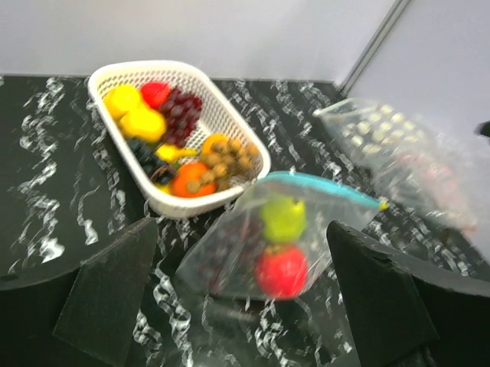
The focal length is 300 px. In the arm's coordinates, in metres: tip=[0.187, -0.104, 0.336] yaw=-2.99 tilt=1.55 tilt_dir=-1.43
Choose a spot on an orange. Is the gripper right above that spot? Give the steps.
Orange: pixel (191, 171)
Where the gripper would land: (169, 349)
Offset right in the image ≈ -0.012 m (as if seen from straight overhead; perspective puts the point's pixel right of the landing spot)
Offset up in the image ≈ 0.249 m
Image right, in the arm's axes = (cos(yaw), sin(yaw)) = (cos(-2.99), sin(-2.99)) = (-0.989, -0.151)
Image up, in the arm's axes = (-sin(yaw), cos(yaw)) = (0.151, -0.989)
Move = offset right × image right + offset up × image up = -0.012 × (-0.989, -0.151) + 0.249 × (0.151, -0.989) = (0.049, -0.244) m
New position = tip + move = (0.187, -0.104) + (0.049, -0.244) = (0.236, -0.348) m
Distance to move = √(0.049² + (-0.244)²) = 0.249 m
Lined up (within 0.02 m)? 0.249 ≥ 0.02, so no
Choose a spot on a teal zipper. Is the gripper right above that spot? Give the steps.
Teal zipper: pixel (305, 180)
Where the gripper would land: (169, 349)
Offset right in the image ≈ 0.105 m
Offset up in the image ≈ 0.142 m
Image right, in the arm's axes = (cos(yaw), sin(yaw)) = (cos(-2.99), sin(-2.99)) = (-0.989, -0.151)
Image up, in the arm's axes = (-sin(yaw), cos(yaw)) = (0.151, -0.989)
Move = offset right × image right + offset up × image up = 0.105 × (-0.989, -0.151) + 0.142 × (0.151, -0.989) = (-0.082, -0.156) m
New position = tip + move = (0.187, -0.104) + (-0.082, -0.156) = (0.105, -0.260) m
Distance to move = √((-0.082)² + (-0.156)²) = 0.176 m
Lined up (within 0.02 m)? 0.176 ≥ 0.02, so no
